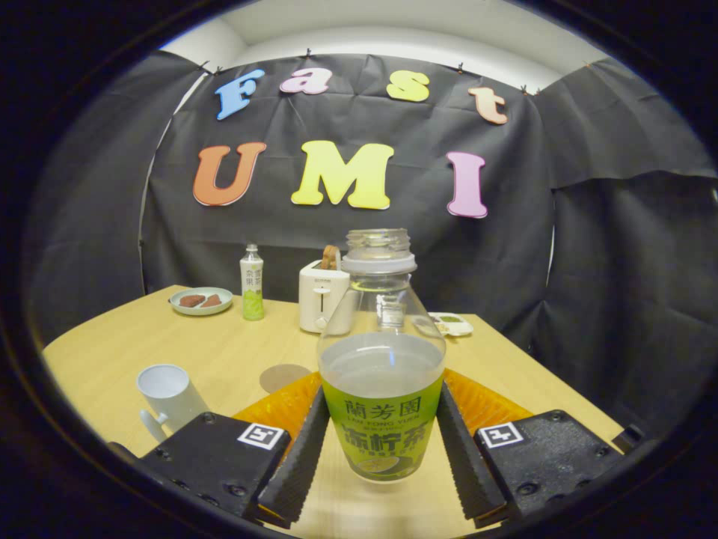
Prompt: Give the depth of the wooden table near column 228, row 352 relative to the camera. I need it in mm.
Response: The depth is 408 mm.

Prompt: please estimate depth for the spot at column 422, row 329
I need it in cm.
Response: About 10.6 cm from the camera.

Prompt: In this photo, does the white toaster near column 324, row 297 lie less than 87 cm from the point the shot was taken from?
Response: Yes.

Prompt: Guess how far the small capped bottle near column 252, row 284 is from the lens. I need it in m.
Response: Somewhere near 0.580 m.

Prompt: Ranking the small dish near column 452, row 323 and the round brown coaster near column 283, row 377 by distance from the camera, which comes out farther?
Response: The small dish, it's more distant.

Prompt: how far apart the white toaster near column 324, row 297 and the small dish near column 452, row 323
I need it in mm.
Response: The distance is about 359 mm.

